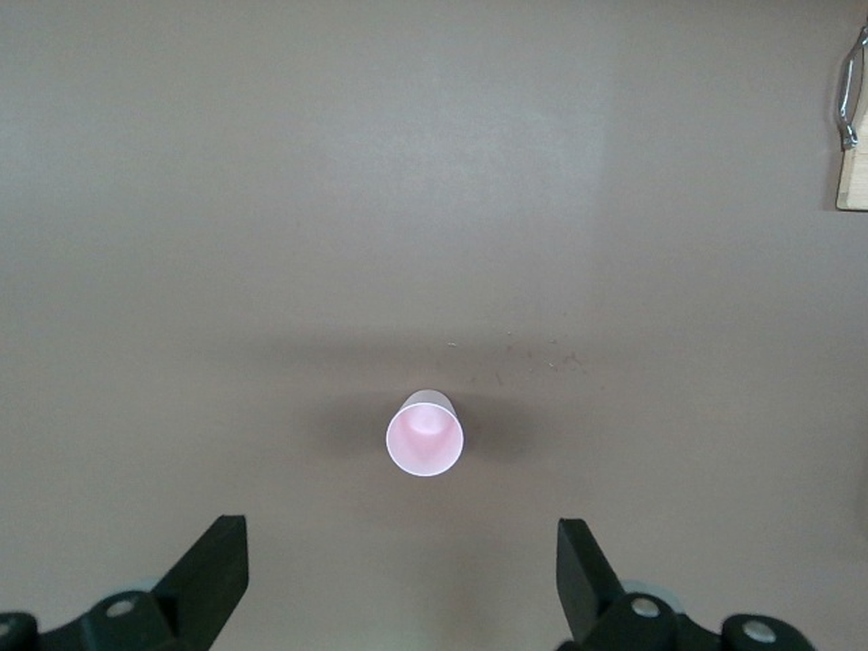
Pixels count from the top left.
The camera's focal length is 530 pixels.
The gripper's remaining advance to be level with the pink cup at 423,434 is 0.412 m.
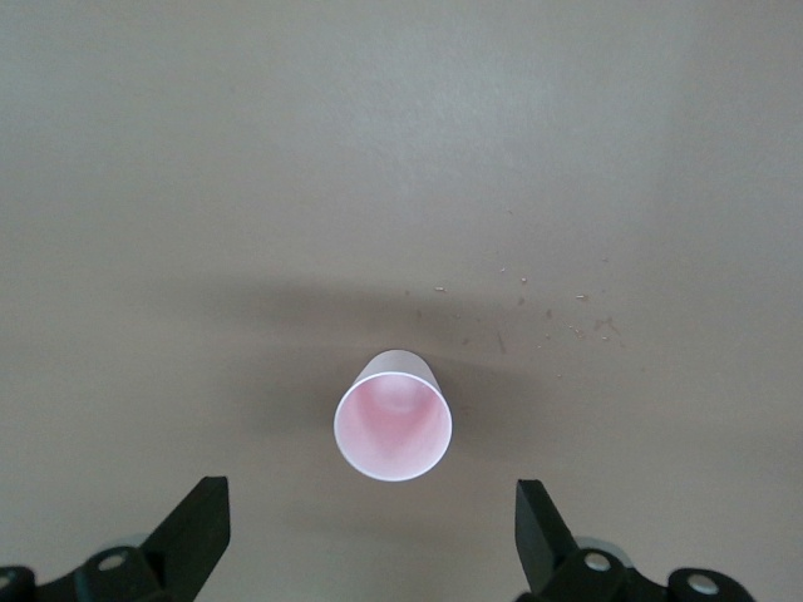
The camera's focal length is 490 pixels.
The gripper's remaining advance to be level with the pink cup at 389,394 is 0.229 m.
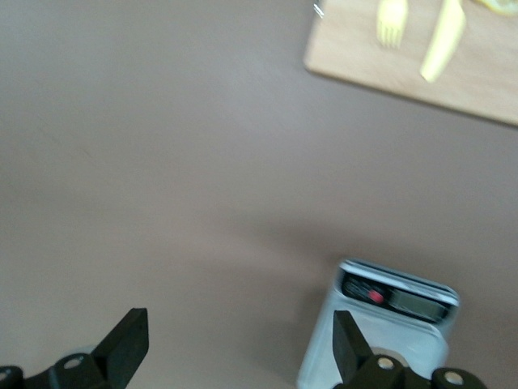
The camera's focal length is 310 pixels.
The gripper's remaining advance to be level with the scale at 403,312 is 0.203 m.
